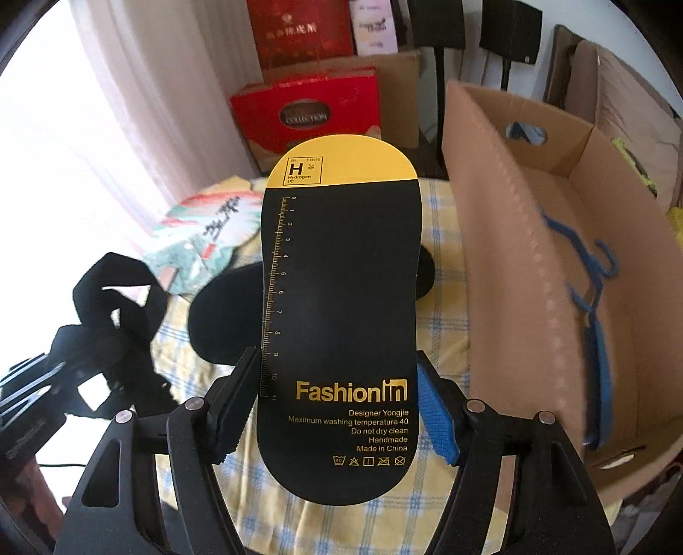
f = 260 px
Depth of the surface at (x=426, y=211) from the viewer in centimeters? Return JSON. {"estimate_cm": 26}
which is deeper the surface at (x=201, y=176) or the surface at (x=429, y=473)
Return JSON. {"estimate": "surface at (x=201, y=176)"}
Which has the lower depth value, the surface at (x=429, y=479) or the surface at (x=448, y=92)? Return JSON. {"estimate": "surface at (x=429, y=479)"}
how far between the surface at (x=429, y=479) and the surface at (x=201, y=176)
In centimeters, please. Return JSON. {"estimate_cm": 50}
Given the surface at (x=195, y=77) and the surface at (x=222, y=443), return the one closer to the camera. Return JSON. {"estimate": "surface at (x=222, y=443)"}
